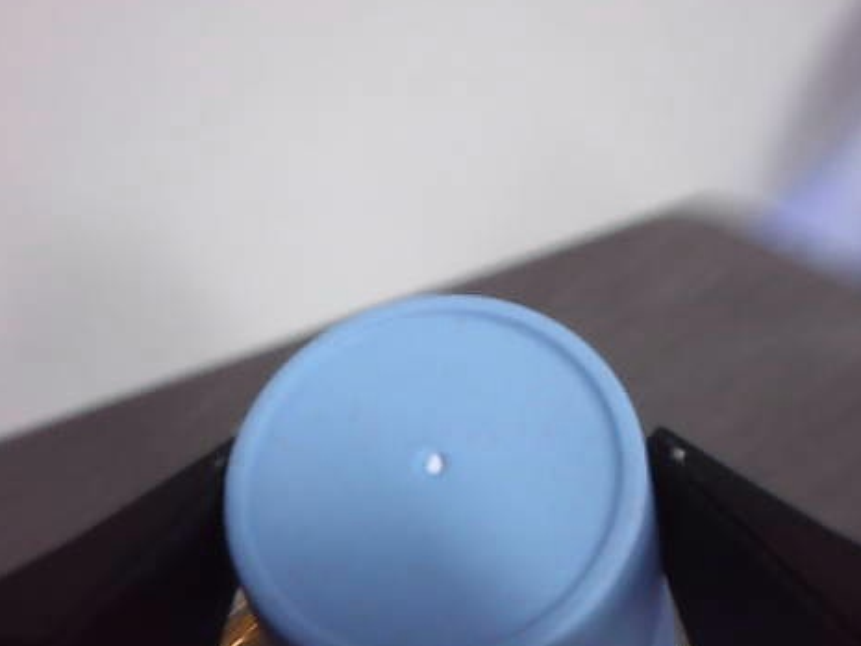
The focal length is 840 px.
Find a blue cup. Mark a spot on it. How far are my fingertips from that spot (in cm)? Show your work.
Where the fingertips would meet: at (450, 459), depth ~ 13.3 cm
Blue cup: at (439, 509), depth ~ 10.0 cm
Forward = object depth - fingertip depth = 10.0 - 13.3 = -3.3 cm
Right of the fingertips ~ -0.1 cm
Down from the fingertips ~ -0.1 cm
Total distance = sqrt(forward**2 + right**2 + down**2) = sqrt((-3.3)**2 + (-0.1)**2 + (-0.1)**2) = 3.3 cm
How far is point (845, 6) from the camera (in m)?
1.122
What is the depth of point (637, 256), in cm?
106.0
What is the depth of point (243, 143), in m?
0.774
